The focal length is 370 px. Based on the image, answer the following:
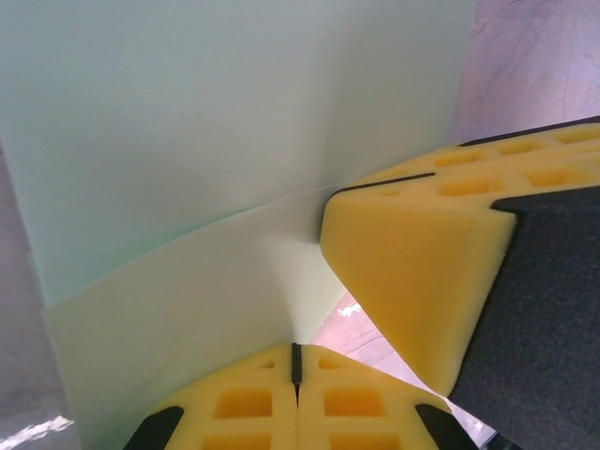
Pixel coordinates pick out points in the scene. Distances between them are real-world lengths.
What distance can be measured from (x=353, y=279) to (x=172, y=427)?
0.139ft

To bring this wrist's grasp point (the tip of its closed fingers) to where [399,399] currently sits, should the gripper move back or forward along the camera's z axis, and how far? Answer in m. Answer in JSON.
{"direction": "back", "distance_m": 0.029}

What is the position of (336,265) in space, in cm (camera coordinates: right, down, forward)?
(0.9, 0.9, 8.2)

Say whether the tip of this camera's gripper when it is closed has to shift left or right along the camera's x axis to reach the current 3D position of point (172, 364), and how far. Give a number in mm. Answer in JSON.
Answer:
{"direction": "left", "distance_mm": 26}

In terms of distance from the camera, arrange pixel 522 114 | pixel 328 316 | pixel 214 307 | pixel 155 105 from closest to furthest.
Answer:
pixel 155 105, pixel 214 307, pixel 328 316, pixel 522 114

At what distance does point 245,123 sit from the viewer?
0.066m

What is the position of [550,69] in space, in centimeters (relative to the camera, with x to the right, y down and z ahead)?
(8.7, -5.3, 12.3)

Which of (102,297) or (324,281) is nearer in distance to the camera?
(102,297)

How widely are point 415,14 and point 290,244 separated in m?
0.057

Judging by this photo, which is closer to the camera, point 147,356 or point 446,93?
point 147,356

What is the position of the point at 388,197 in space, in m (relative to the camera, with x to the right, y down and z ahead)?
(0.018, -0.005, 0.069)

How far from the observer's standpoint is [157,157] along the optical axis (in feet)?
0.194

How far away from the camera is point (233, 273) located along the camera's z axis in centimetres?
7.7

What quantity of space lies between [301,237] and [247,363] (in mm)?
30

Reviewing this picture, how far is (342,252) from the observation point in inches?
3.12

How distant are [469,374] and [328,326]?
0.157 ft

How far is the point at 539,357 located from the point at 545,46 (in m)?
0.107

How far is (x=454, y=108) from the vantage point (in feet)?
0.328

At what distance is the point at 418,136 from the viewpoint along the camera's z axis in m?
0.095

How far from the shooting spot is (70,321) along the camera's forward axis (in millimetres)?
61

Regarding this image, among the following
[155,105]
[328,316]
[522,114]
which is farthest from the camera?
[522,114]

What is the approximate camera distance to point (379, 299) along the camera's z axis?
2.81 inches

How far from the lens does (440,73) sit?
0.300ft

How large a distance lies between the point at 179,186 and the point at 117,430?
0.053 metres

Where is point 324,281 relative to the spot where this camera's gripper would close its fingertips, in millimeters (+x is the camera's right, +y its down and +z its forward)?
(7, -21, 3)

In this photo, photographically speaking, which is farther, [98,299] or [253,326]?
[253,326]

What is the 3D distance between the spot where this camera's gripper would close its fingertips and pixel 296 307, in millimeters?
15
